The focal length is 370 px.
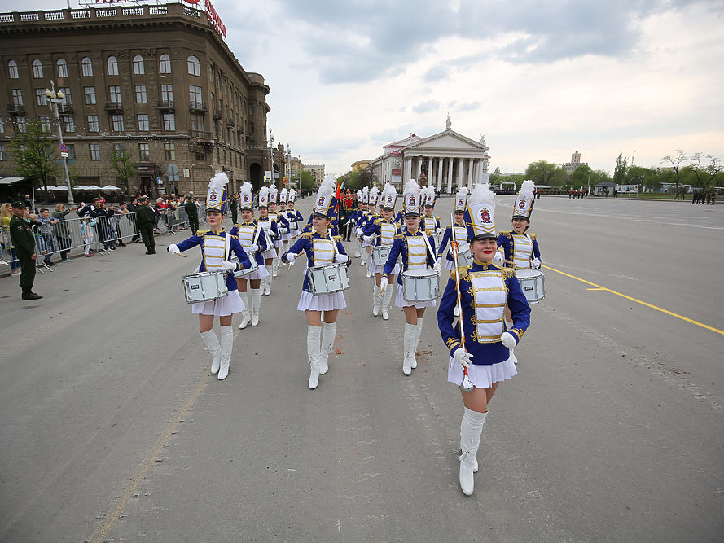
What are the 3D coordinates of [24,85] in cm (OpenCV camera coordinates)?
(-4386, -2418, 4863)

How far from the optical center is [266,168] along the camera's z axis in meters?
79.9

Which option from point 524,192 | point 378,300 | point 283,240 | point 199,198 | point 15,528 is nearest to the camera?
point 15,528

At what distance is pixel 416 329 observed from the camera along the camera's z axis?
5.37m

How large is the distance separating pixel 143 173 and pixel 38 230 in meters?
40.7

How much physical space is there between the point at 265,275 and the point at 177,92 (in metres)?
49.3

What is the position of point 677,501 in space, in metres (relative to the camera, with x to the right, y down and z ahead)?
(2.66, 1.94, 3.15)

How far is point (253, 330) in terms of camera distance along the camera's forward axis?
7.21m

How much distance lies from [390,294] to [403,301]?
2.73 m

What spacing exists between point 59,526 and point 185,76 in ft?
179

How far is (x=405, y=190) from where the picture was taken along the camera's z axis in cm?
848

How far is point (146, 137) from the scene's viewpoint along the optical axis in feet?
156

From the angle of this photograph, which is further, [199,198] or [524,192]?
[199,198]

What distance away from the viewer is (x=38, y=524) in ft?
9.46

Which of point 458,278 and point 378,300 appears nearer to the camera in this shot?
point 458,278

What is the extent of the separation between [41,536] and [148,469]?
797 mm

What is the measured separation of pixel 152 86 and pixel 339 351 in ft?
177

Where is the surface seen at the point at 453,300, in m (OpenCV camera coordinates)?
(0.85, 0.27, 3.46)

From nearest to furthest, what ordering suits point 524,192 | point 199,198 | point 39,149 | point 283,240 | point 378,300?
point 524,192, point 378,300, point 283,240, point 39,149, point 199,198

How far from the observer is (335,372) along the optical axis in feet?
17.9

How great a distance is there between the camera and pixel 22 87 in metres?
48.7

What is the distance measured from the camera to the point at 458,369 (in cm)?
336

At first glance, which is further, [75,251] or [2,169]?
[2,169]
